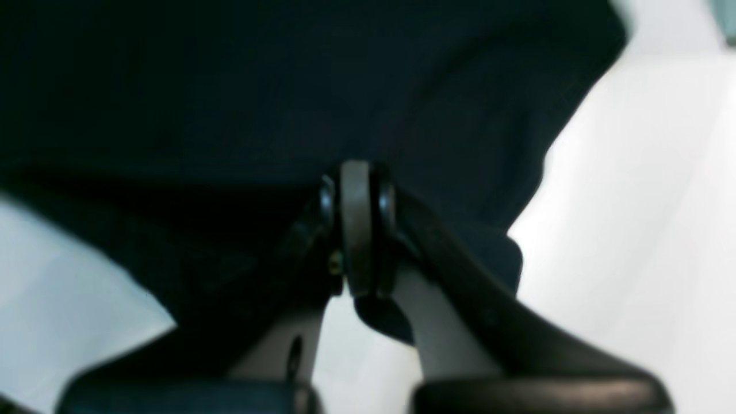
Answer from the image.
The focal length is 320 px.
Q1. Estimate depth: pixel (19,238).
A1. 14.7 centimetres

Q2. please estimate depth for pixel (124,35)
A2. 14.6 centimetres

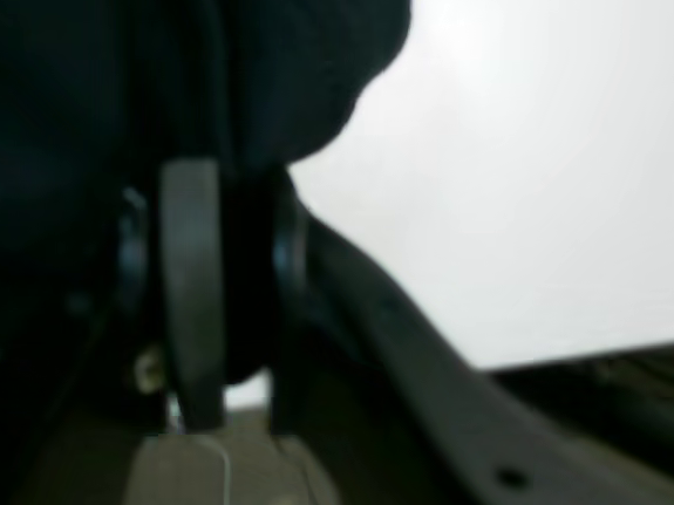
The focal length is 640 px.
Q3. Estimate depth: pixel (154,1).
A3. 11.6 centimetres

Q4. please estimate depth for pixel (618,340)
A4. 20.5 centimetres

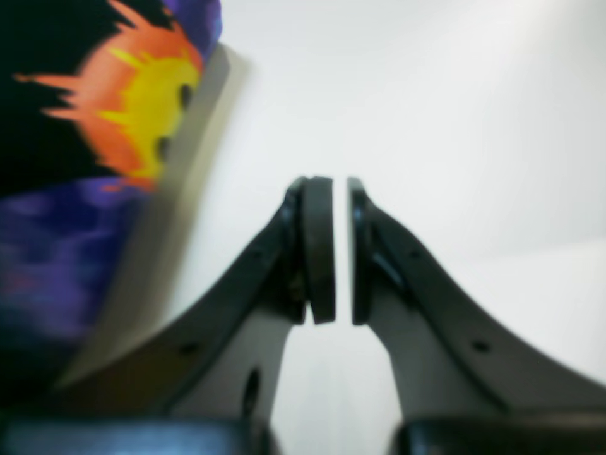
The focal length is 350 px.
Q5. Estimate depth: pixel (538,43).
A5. 25.3 centimetres

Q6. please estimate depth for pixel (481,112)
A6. 23.4 centimetres

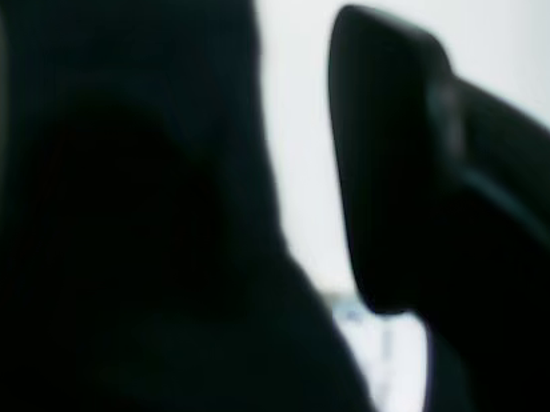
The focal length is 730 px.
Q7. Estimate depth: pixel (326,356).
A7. 12.3 centimetres

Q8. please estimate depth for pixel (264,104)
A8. 14.4 centimetres

